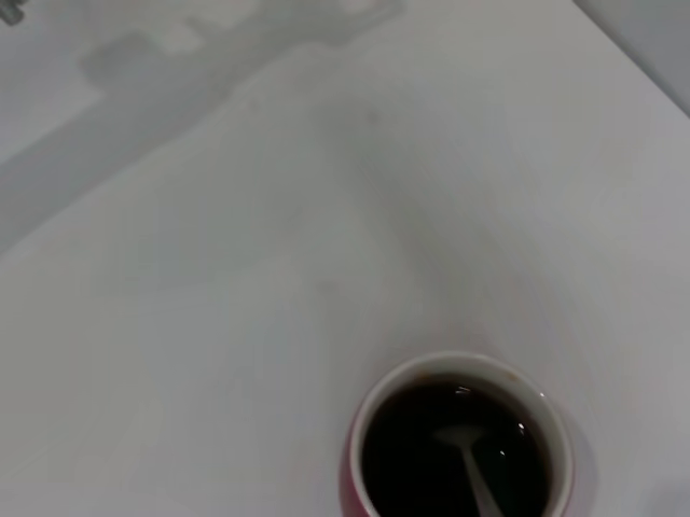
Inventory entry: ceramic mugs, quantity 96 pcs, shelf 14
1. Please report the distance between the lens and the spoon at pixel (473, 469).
roughly 0.279 m
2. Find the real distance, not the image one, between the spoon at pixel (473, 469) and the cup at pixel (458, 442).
roughly 0.012 m
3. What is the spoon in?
The dark liquid in the cup
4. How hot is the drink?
I can't tell its temperature from a photo.
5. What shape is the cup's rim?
The cup's rim is round.
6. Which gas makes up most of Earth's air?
Nitrogen
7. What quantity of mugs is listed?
96 pcs
